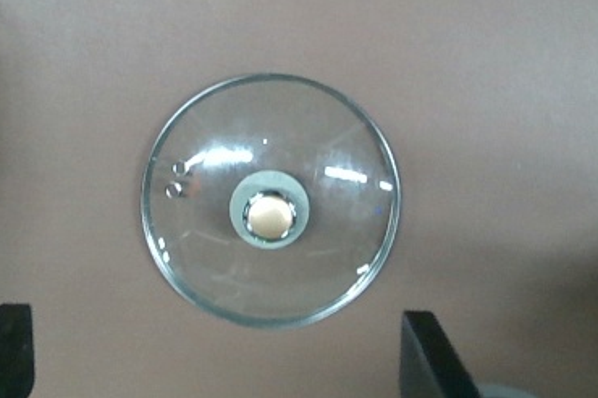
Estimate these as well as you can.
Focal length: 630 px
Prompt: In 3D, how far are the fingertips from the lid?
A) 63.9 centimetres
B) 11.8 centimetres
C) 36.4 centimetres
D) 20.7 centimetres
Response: C) 36.4 centimetres

